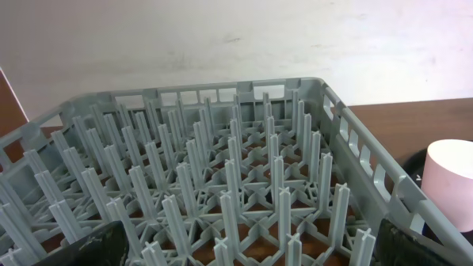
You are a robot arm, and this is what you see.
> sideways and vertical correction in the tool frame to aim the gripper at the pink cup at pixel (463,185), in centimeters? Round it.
20 centimeters to the right, 7 centimeters down.
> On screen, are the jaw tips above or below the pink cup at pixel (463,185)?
Below.
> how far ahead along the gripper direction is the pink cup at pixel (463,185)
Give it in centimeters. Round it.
13 centimeters.
